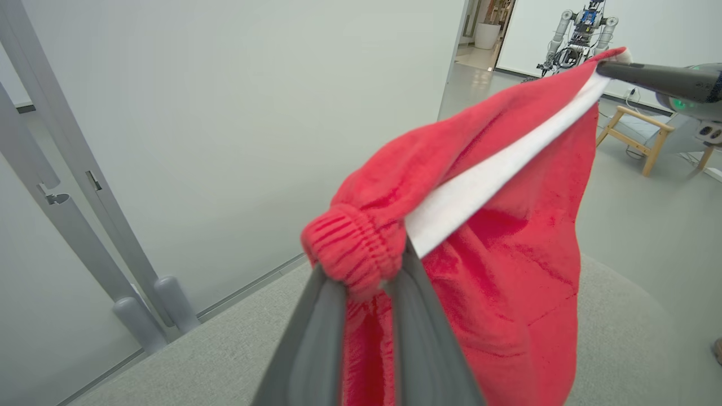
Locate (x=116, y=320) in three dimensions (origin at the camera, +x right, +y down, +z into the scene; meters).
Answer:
(-0.495, 0.258, 0.531)

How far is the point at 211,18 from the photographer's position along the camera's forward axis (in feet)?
1.36

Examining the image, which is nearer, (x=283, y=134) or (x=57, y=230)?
(x=57, y=230)

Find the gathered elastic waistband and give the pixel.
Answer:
(350,248)

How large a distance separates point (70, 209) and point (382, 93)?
0.70 m

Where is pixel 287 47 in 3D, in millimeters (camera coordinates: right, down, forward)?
(-141, -280, 522)

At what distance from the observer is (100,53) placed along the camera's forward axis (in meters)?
0.34

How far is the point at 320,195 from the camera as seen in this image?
31.44 inches

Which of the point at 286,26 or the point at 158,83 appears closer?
the point at 158,83

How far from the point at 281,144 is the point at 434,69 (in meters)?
0.59

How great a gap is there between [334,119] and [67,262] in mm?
580

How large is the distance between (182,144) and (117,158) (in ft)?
0.31

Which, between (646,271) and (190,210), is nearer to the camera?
(190,210)

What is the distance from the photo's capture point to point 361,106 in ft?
2.44

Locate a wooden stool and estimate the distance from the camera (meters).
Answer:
(637, 135), 1.686 meters

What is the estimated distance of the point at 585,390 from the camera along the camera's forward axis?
0.33 meters

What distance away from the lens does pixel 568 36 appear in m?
2.49

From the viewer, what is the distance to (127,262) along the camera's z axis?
0.50m

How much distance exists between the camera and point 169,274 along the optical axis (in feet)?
1.89
